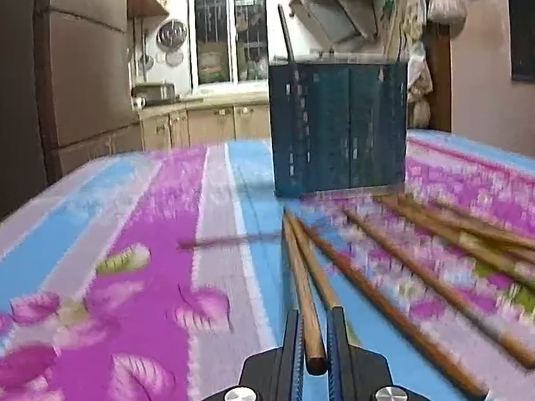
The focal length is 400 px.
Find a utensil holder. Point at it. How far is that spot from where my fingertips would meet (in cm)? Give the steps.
Where the fingertips would meet: pixel (311, 319), depth ≈ 13.1 cm
Utensil holder: pixel (338, 129), depth ≈ 38.5 cm
Ahead = object depth - fingertip depth = 38.5 - 13.1 = 25.4 cm
Right of the fingertips ≈ 2.6 cm
Down from the fingertips ≈ -12.0 cm
Distance = sqrt(ahead^2 + right^2 + down^2) = sqrt(25.4^2 + 2.6^2 + (-12.0)^2) = 28.2 cm
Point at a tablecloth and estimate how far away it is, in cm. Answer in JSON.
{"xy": [109, 293], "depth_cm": 22.6}
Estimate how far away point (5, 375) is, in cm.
14.3
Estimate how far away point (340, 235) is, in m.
0.31
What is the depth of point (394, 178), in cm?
41.8
